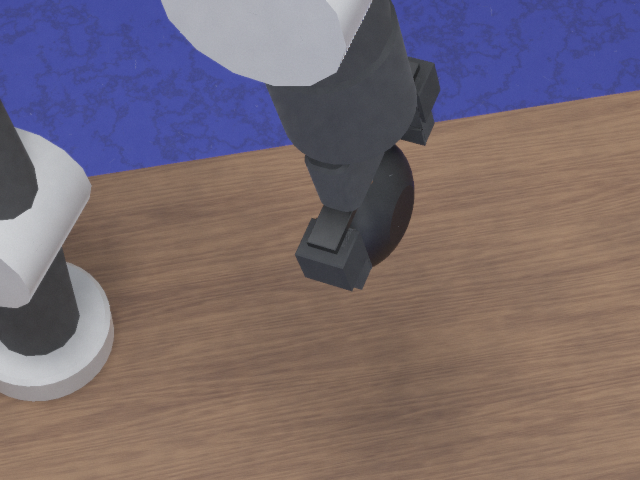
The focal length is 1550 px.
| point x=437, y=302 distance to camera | 1.3 m |
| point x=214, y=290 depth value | 1.3 m |
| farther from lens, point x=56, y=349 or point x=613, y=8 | Point x=613, y=8 |
